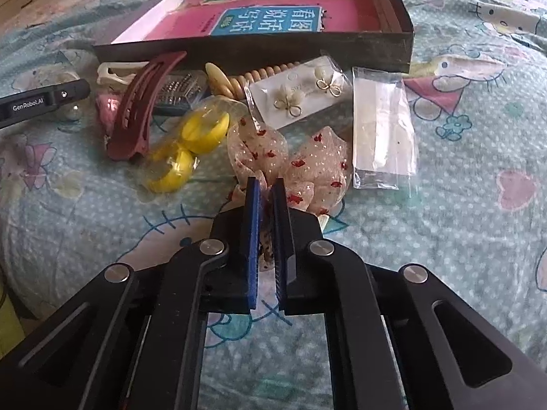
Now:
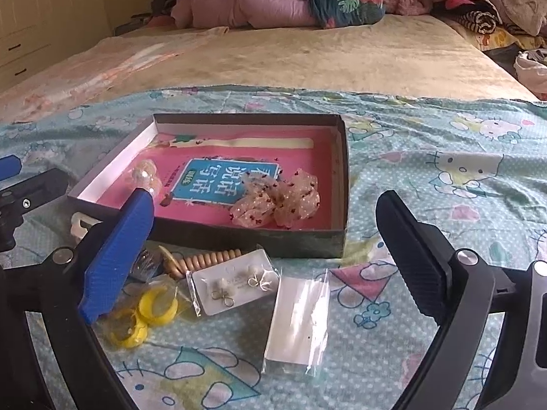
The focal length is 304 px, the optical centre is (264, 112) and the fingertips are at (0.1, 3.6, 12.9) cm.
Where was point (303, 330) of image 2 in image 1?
[392, 132]
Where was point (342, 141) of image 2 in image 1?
out of view
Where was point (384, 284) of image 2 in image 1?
[458, 96]
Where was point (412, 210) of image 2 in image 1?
[466, 42]
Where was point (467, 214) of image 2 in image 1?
[518, 53]
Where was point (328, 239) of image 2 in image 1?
[396, 45]
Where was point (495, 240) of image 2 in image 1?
out of view
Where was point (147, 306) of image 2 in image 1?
[193, 130]
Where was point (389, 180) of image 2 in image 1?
[436, 21]
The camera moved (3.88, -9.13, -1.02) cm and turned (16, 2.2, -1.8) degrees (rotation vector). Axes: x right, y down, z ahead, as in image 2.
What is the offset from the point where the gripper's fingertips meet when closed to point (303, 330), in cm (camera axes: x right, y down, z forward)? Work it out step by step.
Match in image 1: (392, 132)
Lens distortion: too large to triangulate
Depth by eye ≈ 16.8 cm
Right of the camera ≈ 2.7 cm
Down from the camera ≈ 15.0 cm
From the fingertips = (right, down, depth) − fingertips = (2.7, 15.0, 16.8) − (0.1, 3.6, 12.9) = (2.6, 11.4, 3.9) cm
Would closing now pinch that exact spot? no
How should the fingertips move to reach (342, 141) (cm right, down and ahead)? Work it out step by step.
Match in image 1: out of view, so can't triangulate
Depth by eye ≈ 37.9 cm
Right of the camera ≈ 9.9 cm
Down from the camera ≈ 3.7 cm
From the fingertips = (right, down, depth) − fingertips = (9.9, 3.7, 37.9) − (0.1, 3.6, 12.9) = (9.8, 0.1, 25.0) cm
Would closing now pinch that exact spot? no
